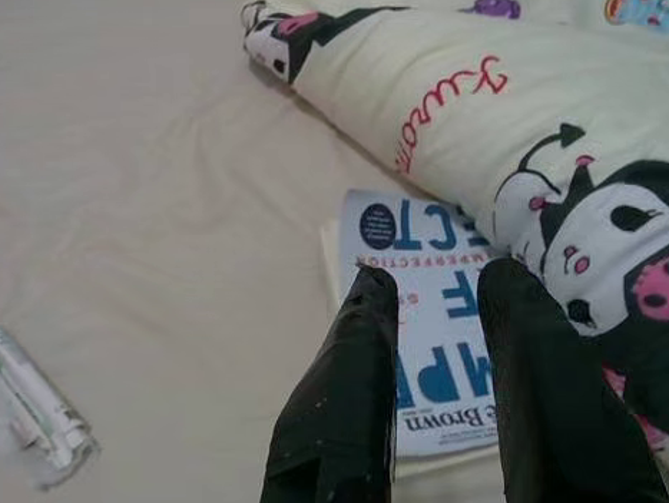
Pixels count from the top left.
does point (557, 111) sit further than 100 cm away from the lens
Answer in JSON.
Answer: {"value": false}
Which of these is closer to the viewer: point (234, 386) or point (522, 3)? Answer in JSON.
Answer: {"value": "point (234, 386)"}
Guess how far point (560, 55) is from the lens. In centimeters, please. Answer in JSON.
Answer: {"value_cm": 43.7}
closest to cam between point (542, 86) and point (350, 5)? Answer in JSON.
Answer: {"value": "point (542, 86)"}
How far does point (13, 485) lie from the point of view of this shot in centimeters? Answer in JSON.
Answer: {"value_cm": 40.5}
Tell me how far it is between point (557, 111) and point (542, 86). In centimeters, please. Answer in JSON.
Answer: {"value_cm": 3.2}
